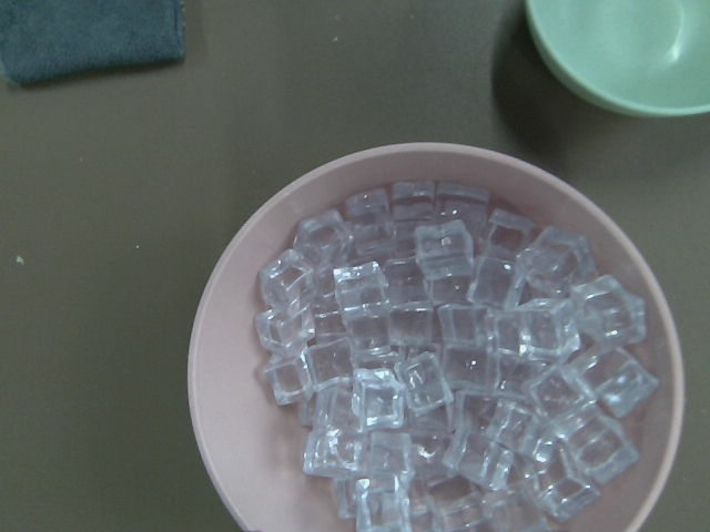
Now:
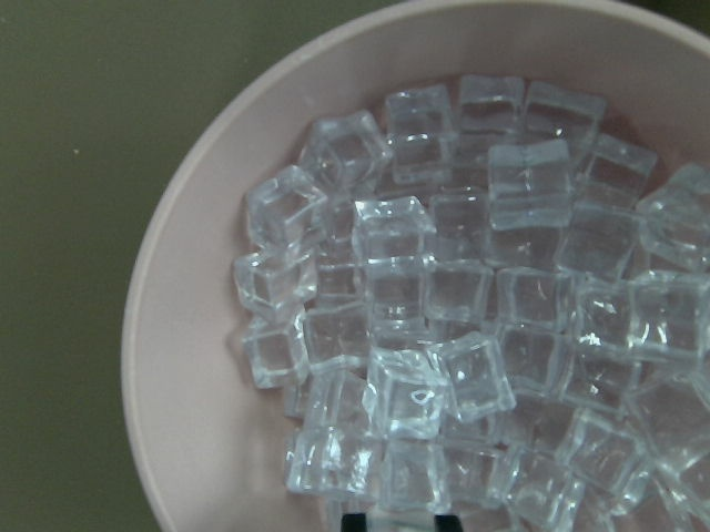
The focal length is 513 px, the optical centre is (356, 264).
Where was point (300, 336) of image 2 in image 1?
[305, 366]
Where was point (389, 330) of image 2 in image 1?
[368, 356]
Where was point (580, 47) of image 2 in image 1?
[458, 165]
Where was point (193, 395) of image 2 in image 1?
[234, 410]
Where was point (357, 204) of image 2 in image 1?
[335, 271]
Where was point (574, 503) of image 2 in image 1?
[506, 468]
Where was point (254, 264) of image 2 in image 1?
[269, 318]
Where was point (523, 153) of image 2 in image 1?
[438, 229]
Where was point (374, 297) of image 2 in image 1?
[353, 333]
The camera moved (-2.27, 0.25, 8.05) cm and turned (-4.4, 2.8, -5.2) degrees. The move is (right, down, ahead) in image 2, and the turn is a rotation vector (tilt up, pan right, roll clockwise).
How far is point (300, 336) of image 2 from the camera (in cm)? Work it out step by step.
Same point in image 1: (305, 366)
Lens distortion: small
Corrected for the turn = (305, 366) rotated by (4.4, -2.8, 5.2) degrees = (273, 320)
Shift in x = 273 - 300 = -27 px
Pixels from centre = 273 - 356 = -83 px
Depth = (focal length * move right - pixels from centre * move ahead) / shift = (513 * (-2.27) - (-83) * 8.05) / (-27) = (-1164.51 - (-668.15)) / (-27) = -496.36 / (-27) = 18.4 cm
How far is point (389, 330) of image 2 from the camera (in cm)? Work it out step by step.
Same point in image 1: (368, 356)
Lens distortion: small
Corrected for the turn = (368, 356) rotated by (4.4, -2.8, 5.2) degrees = (336, 315)
Shift in x = 336 - 389 = -53 px
Pixels from centre = 336 - 356 = -20 px
Depth = (focal length * move right - pixels from centre * move ahead) / shift = (513 * (-2.27) - (-20) * 8.05) / (-53) = (-1164.51 - (-161)) / (-53) = -1003.51 / (-53) = 18.9 cm
